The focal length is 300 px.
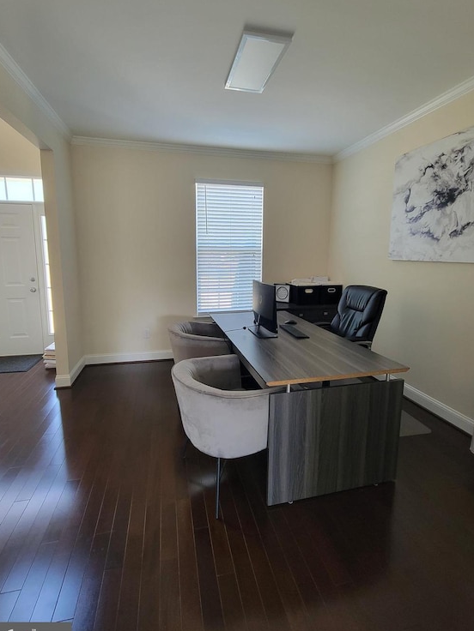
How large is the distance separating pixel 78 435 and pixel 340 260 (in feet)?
11.9

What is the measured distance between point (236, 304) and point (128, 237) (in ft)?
5.66

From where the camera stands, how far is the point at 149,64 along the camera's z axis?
2008mm

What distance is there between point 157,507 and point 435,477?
70.2 inches

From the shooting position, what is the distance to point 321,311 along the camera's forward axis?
3862 mm

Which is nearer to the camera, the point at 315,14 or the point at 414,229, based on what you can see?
the point at 315,14

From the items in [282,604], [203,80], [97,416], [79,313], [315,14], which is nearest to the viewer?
[282,604]

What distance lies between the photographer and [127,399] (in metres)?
3.03

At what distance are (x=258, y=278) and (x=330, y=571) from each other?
3303 millimetres

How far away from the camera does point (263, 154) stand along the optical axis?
3.91 metres

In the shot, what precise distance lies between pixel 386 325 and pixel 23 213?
15.6 feet

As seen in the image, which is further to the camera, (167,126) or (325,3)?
(167,126)

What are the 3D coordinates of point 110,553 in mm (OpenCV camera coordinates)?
(-616, 1142, 1508)

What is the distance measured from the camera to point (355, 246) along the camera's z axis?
379 cm

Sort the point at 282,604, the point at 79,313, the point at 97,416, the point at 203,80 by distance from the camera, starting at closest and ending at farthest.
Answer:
the point at 282,604, the point at 203,80, the point at 97,416, the point at 79,313

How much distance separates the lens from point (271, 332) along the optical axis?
8.16 ft

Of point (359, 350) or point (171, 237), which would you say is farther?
point (171, 237)

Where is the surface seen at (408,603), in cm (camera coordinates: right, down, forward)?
(70, 118, 134)

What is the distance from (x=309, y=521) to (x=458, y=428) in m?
1.72

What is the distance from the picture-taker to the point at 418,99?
8.29 ft

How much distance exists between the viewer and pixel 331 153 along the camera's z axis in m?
4.01

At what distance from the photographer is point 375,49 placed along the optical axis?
1.88 metres

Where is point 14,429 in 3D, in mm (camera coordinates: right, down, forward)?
(-1843, 933, 2475)
